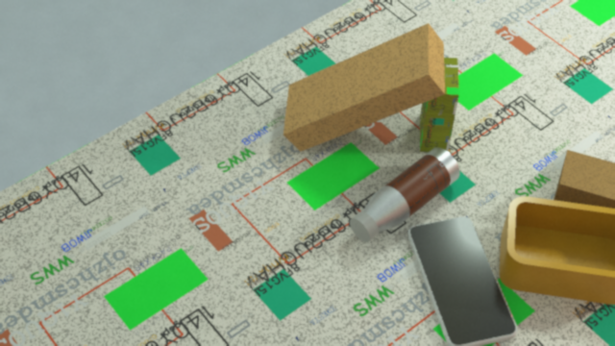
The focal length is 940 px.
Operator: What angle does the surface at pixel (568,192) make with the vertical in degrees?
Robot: 1
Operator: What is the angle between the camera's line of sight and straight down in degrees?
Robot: 39
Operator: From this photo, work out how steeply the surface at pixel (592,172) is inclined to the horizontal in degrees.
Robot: 27
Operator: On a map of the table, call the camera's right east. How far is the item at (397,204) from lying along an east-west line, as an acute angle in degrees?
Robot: 43
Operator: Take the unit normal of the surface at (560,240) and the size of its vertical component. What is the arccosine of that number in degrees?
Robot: 0
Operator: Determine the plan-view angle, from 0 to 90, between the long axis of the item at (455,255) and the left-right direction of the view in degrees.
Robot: 77
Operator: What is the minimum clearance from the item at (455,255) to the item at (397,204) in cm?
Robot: 0.9
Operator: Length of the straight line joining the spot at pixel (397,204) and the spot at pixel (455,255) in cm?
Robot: 7.9
